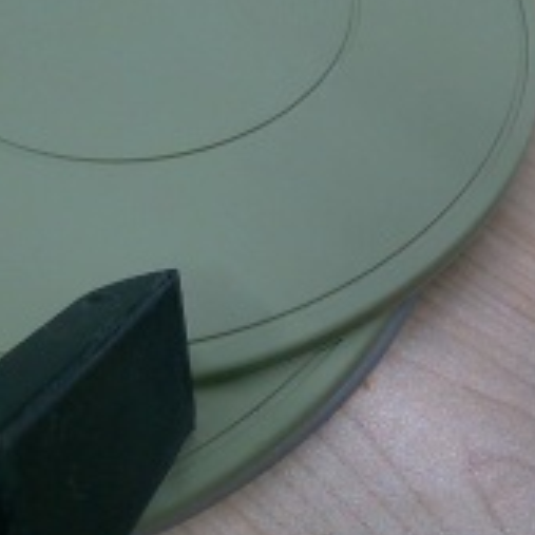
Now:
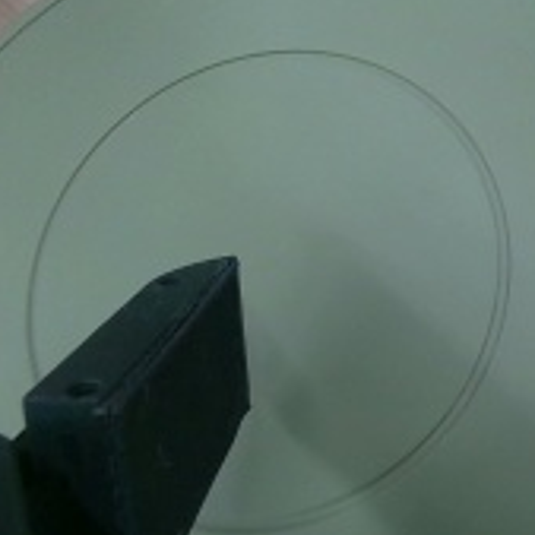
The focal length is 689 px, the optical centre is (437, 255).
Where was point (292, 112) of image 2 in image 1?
out of view
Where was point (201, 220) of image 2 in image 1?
out of view
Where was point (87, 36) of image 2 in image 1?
out of view
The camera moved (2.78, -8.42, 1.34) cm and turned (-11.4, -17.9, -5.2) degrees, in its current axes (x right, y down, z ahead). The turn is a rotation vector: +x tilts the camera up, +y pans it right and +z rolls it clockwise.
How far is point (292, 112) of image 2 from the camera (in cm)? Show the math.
Same point in image 1: out of view, so can't triangulate
Depth by eye ≈ 11.4 cm
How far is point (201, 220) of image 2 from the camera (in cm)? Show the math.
Same point in image 1: out of view, so can't triangulate
Depth by eye ≈ 10.9 cm
